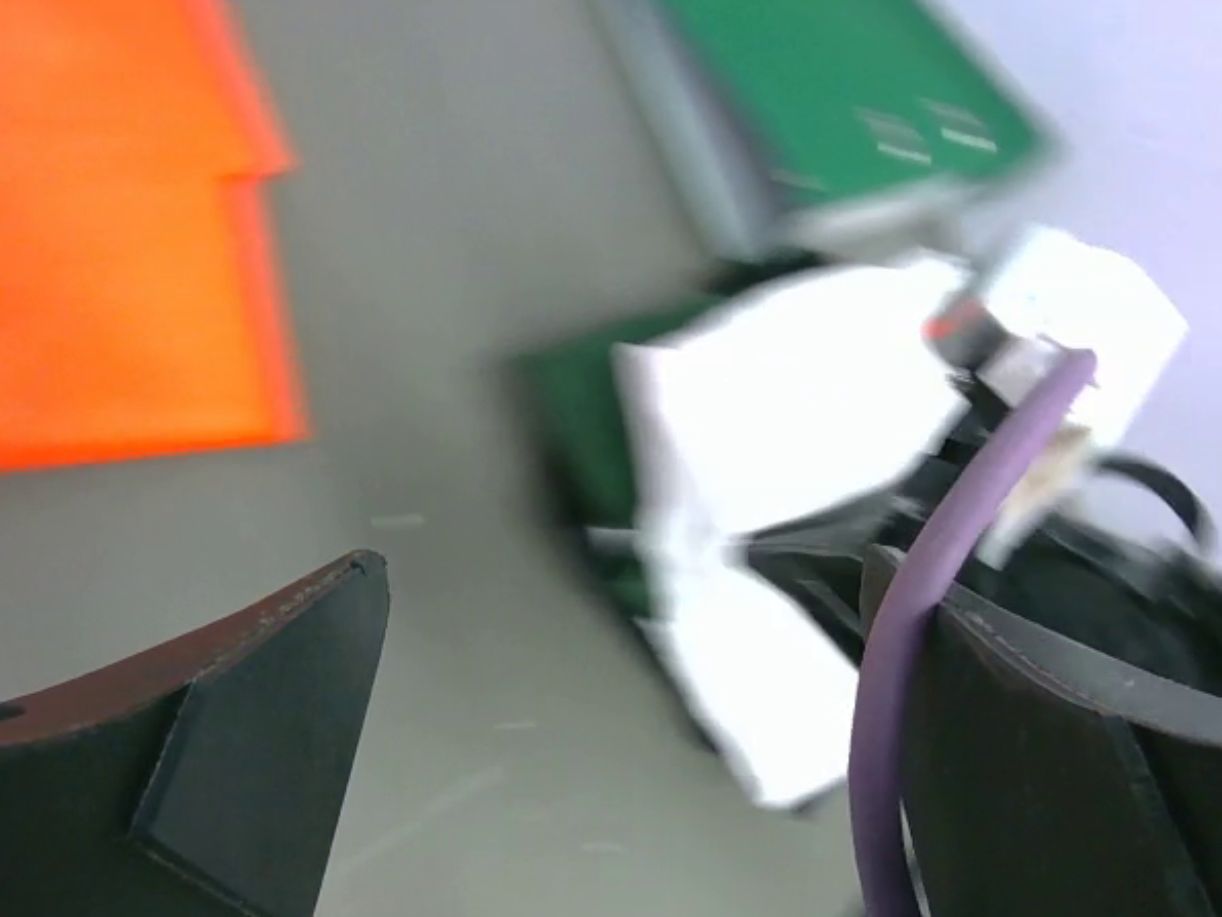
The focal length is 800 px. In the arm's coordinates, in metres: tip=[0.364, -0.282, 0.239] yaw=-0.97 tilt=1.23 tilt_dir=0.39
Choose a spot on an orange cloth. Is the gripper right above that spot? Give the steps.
Orange cloth: at (115, 321)
Going straight down, the gripper lands at: (358, 648)
Offset right in the image ~ -0.106 m
Offset up in the image ~ 0.112 m
Image right, in the arm's axes = (cos(yaw), sin(yaw)) = (cos(-0.97), sin(-0.97)) = (0.565, -0.825)
Image up, in the arm's axes = (-sin(yaw), cos(yaw)) = (0.825, 0.565)
Move = offset right * image right + offset up * image up = -0.106 * (0.565, -0.825) + 0.112 * (0.825, 0.565) = (0.033, 0.151) m
New position = tip + move = (0.364, -0.282) + (0.033, 0.151) = (0.397, -0.131) m
Length of the move = sqrt(0.033**2 + 0.151**2) = 0.155 m
Lined up (within 0.02 m)? 0.155 >= 0.02, so no
